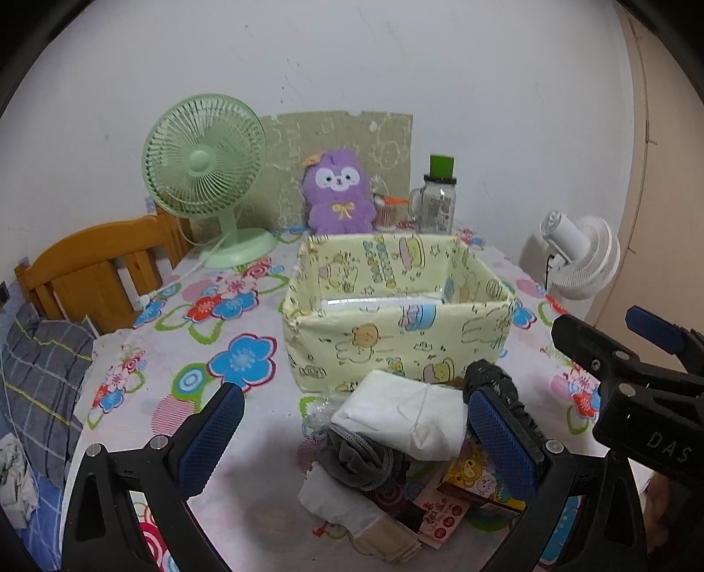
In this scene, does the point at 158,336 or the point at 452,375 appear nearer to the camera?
the point at 452,375

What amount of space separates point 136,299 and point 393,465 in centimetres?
84.5

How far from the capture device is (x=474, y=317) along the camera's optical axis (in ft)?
0.65

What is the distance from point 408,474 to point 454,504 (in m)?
0.04

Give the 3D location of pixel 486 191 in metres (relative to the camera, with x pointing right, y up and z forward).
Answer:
(0.366, 0.325, 0.642)

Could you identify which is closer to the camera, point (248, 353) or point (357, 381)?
point (357, 381)

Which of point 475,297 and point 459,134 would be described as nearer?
point 475,297

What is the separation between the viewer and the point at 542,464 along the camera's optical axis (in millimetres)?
55

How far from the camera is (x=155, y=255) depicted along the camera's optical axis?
0.57 meters

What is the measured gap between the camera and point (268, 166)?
0.53m

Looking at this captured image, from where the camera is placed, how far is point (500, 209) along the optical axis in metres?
0.68

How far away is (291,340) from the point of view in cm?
20.2

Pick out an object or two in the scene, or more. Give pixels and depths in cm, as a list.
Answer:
- small red card (445, 517): 14.1 cm
- yellow box (398, 326): 19.6 cm

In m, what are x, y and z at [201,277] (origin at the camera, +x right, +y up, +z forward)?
(-0.282, 0.055, 0.438)

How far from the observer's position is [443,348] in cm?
21.6

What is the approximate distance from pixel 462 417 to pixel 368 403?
6.6cm

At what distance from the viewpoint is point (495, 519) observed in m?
0.14

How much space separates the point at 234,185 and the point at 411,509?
0.47 m
